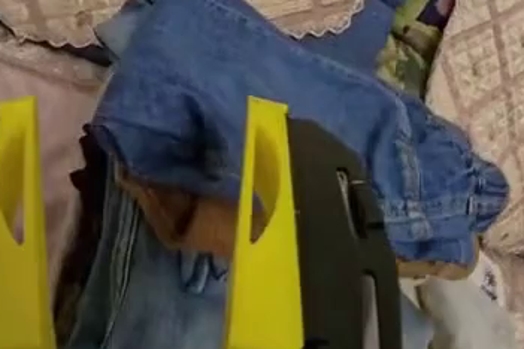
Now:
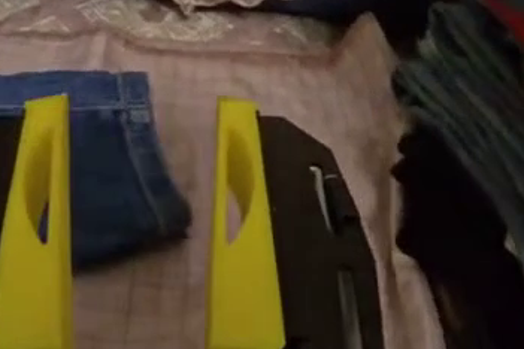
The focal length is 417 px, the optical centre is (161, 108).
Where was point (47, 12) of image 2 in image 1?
out of view
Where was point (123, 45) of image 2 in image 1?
out of view
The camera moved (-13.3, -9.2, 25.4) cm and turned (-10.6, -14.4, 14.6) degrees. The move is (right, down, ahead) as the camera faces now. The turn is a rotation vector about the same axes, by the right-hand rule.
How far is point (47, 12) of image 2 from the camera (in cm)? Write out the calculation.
Same point in image 1: out of view, so can't triangulate
Depth by eye ~ 46.2 cm
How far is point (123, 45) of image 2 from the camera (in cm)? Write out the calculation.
Same point in image 1: out of view, so can't triangulate
Depth by eye ~ 40.8 cm
